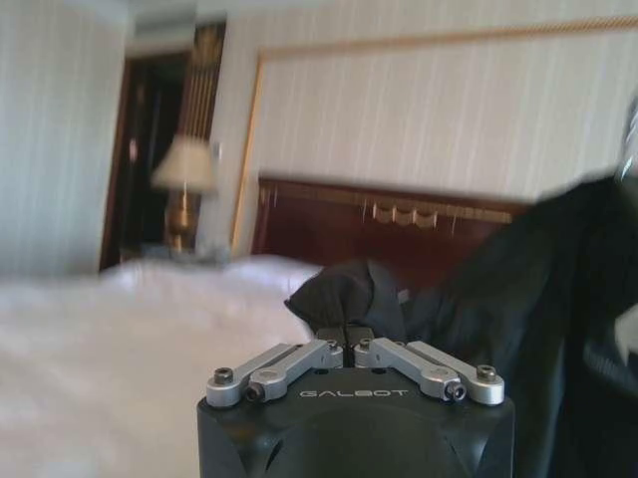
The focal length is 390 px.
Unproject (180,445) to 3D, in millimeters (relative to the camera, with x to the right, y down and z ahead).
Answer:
(-213, 306, 591)

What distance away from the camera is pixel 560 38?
5.745 ft

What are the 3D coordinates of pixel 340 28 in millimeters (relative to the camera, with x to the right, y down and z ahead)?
(114, -1285, 2323)

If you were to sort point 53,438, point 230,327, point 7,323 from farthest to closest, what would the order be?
point 230,327 → point 7,323 → point 53,438

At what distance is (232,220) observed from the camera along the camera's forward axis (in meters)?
2.705

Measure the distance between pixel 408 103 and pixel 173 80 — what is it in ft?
8.060

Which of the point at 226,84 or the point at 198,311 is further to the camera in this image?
the point at 226,84

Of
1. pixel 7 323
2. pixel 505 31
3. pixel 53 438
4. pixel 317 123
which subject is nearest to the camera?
pixel 53 438

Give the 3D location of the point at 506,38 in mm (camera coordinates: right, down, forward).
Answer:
(887, -985, 1862)

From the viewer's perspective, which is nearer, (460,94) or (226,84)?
(460,94)

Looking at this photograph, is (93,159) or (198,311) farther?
(93,159)

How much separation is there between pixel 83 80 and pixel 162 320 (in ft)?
9.639

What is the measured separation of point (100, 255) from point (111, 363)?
3146mm

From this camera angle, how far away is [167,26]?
3.115 metres

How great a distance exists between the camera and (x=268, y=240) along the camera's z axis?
8.163ft

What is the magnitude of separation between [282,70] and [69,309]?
78.11 inches

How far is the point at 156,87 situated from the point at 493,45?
9.565 feet

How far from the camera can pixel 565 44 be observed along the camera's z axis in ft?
5.715

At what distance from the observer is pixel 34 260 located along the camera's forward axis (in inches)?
121.82

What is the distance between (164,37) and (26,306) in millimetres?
2789

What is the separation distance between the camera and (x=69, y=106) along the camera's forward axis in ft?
10.231

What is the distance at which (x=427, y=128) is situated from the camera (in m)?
2.046

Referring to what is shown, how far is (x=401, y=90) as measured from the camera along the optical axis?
6.961ft
